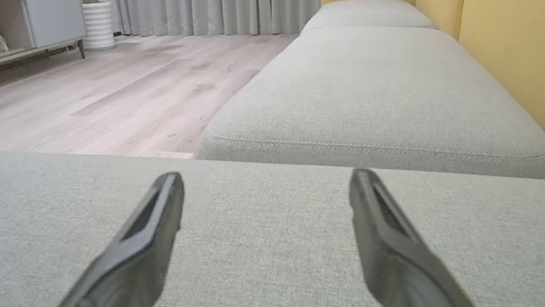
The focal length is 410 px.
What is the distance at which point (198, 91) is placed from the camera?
2.104 m

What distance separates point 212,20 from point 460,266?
12.234ft

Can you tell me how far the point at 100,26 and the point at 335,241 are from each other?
10.993 feet

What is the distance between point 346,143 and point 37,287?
17.52 inches

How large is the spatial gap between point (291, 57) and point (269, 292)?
863mm

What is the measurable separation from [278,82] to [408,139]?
12.32 inches

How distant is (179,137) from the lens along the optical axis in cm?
152.9

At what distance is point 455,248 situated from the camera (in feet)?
1.006

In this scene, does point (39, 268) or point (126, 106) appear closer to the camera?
point (39, 268)

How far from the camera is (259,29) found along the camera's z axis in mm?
3691

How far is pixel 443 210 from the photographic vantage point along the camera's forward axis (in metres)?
0.357

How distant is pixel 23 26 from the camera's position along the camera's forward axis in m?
2.456

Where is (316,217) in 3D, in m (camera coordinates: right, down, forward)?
(0.036, 0.054, 0.347)

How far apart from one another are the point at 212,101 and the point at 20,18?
4.858ft

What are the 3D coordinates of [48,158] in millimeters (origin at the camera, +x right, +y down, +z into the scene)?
(-278, 7, 504)

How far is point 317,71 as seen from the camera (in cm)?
87.8

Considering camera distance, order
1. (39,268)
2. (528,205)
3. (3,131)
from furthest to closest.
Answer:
(3,131) → (528,205) → (39,268)

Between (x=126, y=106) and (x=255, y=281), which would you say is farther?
(x=126, y=106)

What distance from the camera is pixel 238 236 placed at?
0.323 m

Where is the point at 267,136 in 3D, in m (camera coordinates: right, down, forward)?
(-0.008, -0.027, 0.644)

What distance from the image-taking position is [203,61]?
2.711 metres

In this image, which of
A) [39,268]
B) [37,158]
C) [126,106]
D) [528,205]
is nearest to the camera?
[39,268]

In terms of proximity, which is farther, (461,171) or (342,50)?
(342,50)
